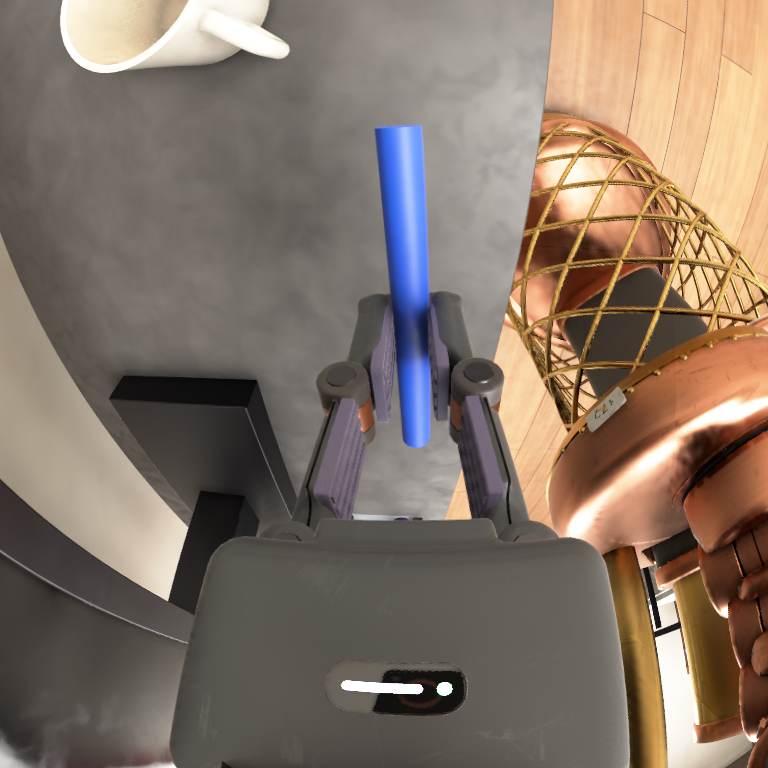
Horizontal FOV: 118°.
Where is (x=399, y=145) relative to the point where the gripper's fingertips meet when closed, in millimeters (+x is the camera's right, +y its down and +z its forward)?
(-6, -51, -46)

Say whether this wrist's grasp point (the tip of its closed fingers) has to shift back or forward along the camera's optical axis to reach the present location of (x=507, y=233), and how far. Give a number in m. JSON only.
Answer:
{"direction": "forward", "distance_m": 0.112}

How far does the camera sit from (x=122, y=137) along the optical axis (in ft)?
0.615

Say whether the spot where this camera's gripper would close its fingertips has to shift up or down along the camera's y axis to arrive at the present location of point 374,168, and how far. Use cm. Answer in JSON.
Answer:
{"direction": "up", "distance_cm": 12.8}

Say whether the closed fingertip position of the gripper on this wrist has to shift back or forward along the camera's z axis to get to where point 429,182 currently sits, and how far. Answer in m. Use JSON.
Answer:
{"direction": "forward", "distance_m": 0.090}

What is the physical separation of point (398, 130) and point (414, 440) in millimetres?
133

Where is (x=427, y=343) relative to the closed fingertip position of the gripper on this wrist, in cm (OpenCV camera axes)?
(0.7, 0.0, 0.6)

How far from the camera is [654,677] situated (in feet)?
0.810

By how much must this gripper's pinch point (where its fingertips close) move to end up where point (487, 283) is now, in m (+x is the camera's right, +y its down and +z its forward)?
(0.072, -0.063, 0.143)

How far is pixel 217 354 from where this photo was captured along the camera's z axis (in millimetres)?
340

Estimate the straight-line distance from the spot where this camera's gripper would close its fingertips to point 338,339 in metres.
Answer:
0.196

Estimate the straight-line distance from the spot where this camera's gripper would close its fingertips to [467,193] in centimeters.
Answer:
15.6

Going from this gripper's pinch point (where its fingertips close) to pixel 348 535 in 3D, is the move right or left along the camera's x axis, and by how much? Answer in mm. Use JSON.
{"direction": "left", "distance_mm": 16}

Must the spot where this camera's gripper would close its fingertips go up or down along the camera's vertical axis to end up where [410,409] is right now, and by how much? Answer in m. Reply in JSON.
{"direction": "down", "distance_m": 0.027}

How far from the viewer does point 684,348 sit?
0.249m

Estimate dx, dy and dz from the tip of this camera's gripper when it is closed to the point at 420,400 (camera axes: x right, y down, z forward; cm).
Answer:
(0.6, 2.3, 2.3)

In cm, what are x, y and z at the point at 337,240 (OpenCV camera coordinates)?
(-3.4, -10.6, 25.8)

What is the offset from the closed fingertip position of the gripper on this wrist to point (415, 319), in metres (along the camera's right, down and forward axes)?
(0.001, -0.007, -0.005)
